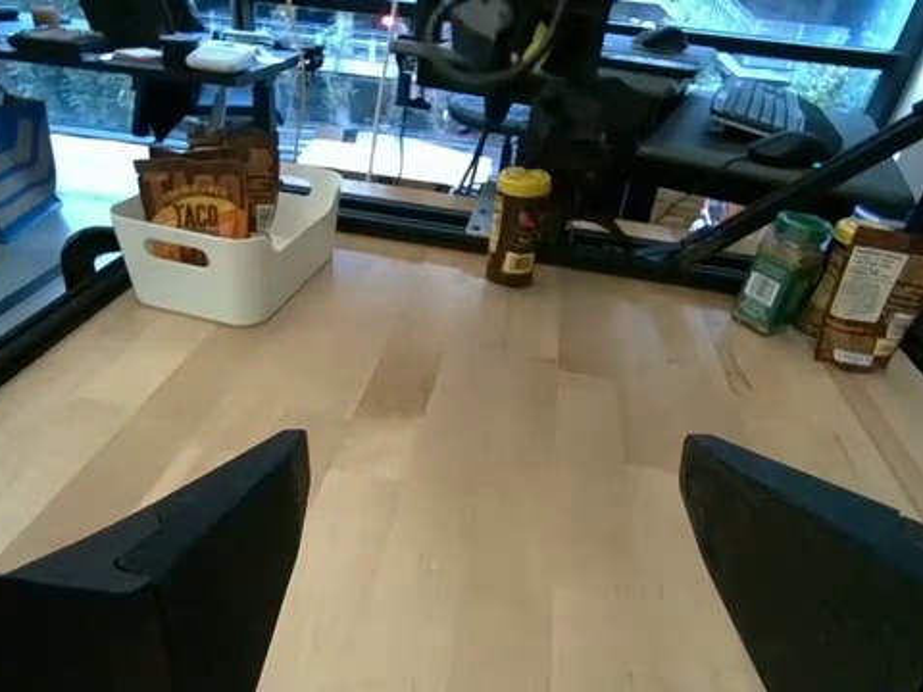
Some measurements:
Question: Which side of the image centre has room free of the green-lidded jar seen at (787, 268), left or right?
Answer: left

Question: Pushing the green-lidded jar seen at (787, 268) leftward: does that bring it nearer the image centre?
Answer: yes

